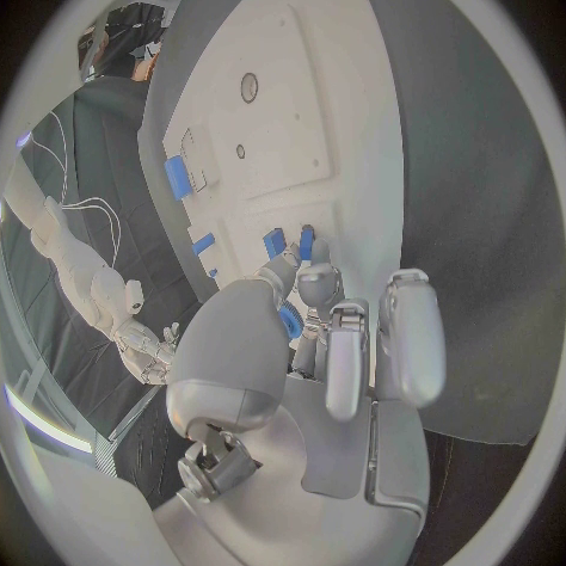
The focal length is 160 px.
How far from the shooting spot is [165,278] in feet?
4.322

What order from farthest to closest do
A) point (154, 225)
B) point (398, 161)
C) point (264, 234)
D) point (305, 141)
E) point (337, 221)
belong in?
point (154, 225), point (264, 234), point (337, 221), point (305, 141), point (398, 161)

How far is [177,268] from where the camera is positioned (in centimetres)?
141.8

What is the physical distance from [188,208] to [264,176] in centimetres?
26.2

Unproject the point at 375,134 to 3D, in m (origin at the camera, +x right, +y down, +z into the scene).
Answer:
(0.062, -0.080, 0.080)

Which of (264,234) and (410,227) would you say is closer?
(410,227)

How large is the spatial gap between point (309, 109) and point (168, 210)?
54.2 centimetres

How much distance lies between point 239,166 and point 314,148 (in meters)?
0.093

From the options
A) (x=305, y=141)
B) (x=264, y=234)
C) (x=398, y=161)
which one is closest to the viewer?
(x=398, y=161)

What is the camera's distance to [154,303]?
3.986ft

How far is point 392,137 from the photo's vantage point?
0.075m

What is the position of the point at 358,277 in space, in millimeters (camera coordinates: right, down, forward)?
(72, -4, 143)

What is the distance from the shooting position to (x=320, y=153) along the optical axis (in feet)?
0.342

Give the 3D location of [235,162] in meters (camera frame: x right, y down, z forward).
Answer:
(-0.054, -0.109, 0.160)

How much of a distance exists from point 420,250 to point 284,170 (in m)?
0.126

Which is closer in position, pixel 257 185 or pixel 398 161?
pixel 398 161

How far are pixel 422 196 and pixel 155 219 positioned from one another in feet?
5.884

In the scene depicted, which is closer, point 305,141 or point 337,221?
point 305,141

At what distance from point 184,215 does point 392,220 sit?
0.448m

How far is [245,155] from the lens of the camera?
0.480ft

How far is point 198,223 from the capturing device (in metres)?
0.302

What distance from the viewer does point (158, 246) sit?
126.6cm

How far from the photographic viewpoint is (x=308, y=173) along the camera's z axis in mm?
118
